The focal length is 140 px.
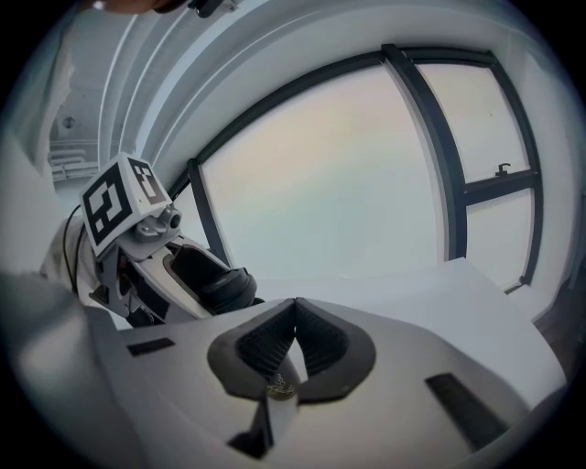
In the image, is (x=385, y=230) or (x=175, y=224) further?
(x=385, y=230)

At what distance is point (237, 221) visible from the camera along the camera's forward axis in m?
1.081

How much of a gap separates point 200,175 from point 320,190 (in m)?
1.141

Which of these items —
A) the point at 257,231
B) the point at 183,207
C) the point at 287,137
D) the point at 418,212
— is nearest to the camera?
the point at 418,212

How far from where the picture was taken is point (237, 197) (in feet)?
3.365

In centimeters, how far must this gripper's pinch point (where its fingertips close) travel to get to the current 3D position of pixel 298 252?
82.1

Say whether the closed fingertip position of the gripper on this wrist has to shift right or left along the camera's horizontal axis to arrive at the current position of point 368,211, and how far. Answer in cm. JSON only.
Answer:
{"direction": "right", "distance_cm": 40.9}

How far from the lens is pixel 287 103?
71.2 cm

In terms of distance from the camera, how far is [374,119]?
55.0 cm

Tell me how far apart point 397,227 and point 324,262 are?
479 millimetres

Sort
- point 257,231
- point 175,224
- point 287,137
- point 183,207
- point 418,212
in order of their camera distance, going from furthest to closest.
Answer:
point 183,207
point 257,231
point 287,137
point 418,212
point 175,224

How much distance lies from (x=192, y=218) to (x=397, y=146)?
6.101ft

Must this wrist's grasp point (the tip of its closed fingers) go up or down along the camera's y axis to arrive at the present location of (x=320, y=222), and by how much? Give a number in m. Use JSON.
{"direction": "up", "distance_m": 0.103}

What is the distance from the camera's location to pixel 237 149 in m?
0.929

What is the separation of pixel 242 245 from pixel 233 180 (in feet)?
1.780

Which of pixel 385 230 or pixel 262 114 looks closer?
pixel 385 230

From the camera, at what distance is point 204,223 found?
1127mm

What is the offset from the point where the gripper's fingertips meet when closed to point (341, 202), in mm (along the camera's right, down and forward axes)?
(275, -207, 630)

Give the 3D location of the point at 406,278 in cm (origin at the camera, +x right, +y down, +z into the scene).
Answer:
(34.1, 14.4, 33.5)

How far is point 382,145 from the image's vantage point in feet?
1.879

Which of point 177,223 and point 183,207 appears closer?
point 177,223

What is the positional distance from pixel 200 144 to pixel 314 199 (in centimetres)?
108.0

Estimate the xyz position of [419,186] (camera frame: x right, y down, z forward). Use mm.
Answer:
(642, -225, 539)

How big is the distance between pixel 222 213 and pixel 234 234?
0.228 m

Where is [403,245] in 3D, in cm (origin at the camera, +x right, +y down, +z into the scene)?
(60.0, 8.0, 63.8)

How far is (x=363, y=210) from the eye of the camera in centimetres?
69.4

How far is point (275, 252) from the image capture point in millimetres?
1001
